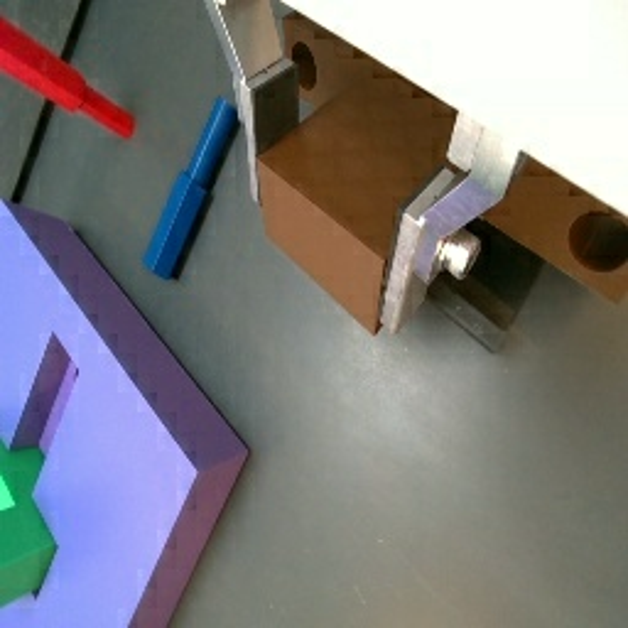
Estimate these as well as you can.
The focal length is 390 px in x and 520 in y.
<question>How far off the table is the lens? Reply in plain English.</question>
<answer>It's 21 centimetres up.</answer>
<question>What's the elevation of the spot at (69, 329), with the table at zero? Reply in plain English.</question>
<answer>Its height is 5 centimetres.</answer>
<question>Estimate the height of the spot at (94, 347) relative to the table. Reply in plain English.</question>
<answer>It's 5 centimetres up.</answer>
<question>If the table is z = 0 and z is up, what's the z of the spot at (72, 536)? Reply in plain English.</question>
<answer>It's 5 centimetres up.</answer>
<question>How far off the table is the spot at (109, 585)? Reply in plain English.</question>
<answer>Its height is 5 centimetres.</answer>
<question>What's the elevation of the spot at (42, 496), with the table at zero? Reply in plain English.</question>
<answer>It's 5 centimetres up.</answer>
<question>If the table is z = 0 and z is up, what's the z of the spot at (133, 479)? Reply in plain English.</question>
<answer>Its height is 5 centimetres.</answer>
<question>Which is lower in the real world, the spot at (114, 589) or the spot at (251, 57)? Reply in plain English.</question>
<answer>It's the spot at (114, 589).</answer>
